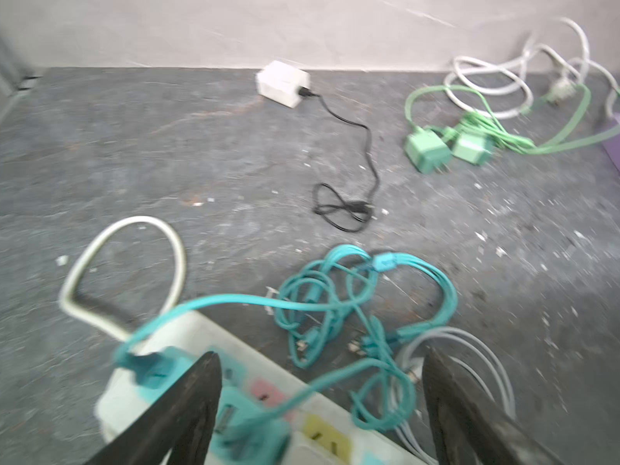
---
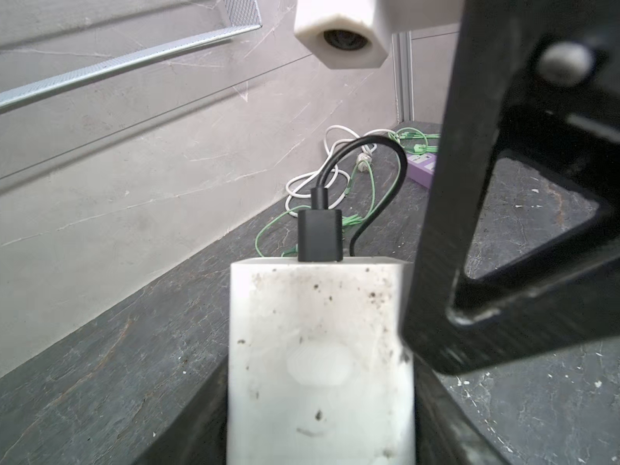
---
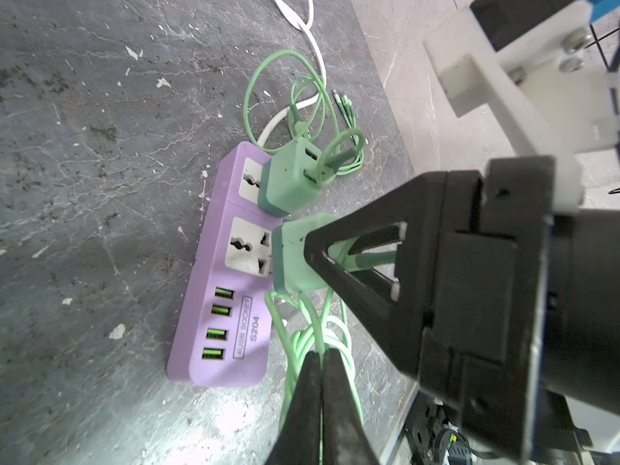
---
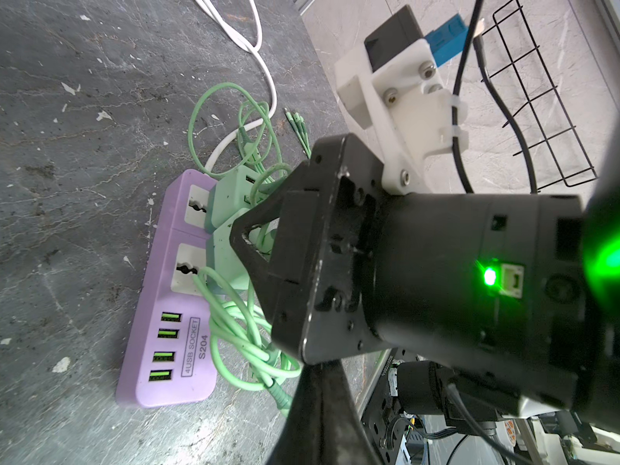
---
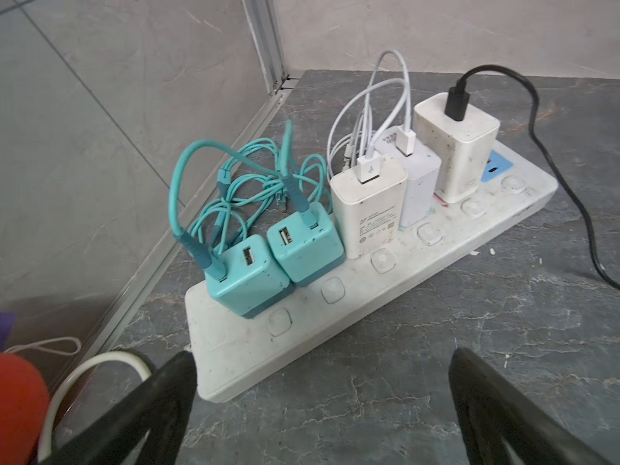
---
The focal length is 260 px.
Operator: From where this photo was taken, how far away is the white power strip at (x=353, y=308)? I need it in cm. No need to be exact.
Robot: 18
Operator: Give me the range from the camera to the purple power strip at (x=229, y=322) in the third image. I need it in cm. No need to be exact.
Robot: 16
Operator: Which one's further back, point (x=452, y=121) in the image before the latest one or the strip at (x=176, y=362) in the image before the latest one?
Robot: strip at (x=176, y=362) in the image before the latest one
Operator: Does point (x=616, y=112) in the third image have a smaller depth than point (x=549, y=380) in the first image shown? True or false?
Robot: True.
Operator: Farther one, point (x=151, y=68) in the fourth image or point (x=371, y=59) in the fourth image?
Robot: point (x=151, y=68) in the fourth image
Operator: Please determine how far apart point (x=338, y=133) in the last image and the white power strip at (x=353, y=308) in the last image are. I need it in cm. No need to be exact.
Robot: 22
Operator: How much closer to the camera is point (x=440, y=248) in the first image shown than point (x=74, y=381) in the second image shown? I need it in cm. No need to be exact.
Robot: 9
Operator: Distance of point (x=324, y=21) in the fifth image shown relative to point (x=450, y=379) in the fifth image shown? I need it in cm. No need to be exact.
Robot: 47
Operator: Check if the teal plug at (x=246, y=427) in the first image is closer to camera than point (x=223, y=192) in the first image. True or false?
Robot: True.
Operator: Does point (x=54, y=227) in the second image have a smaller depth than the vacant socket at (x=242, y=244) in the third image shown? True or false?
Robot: False.
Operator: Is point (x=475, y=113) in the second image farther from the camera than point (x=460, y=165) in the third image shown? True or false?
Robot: False.
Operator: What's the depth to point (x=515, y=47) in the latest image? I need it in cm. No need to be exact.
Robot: 32
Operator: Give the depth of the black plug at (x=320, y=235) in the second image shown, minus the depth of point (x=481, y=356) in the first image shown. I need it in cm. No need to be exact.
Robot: -14
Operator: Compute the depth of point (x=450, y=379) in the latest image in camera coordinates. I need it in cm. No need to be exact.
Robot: 10
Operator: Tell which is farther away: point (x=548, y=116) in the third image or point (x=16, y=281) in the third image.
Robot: point (x=16, y=281) in the third image
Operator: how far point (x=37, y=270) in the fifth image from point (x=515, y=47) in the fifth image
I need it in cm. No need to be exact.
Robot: 58
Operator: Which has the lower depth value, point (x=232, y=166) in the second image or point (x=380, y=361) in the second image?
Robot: point (x=380, y=361) in the second image
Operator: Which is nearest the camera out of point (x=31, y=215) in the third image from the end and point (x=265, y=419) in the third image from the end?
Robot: point (x=31, y=215) in the third image from the end
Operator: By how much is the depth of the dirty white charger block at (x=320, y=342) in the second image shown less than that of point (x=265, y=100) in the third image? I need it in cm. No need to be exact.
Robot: 21
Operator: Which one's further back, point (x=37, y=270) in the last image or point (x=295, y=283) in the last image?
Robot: point (x=37, y=270) in the last image
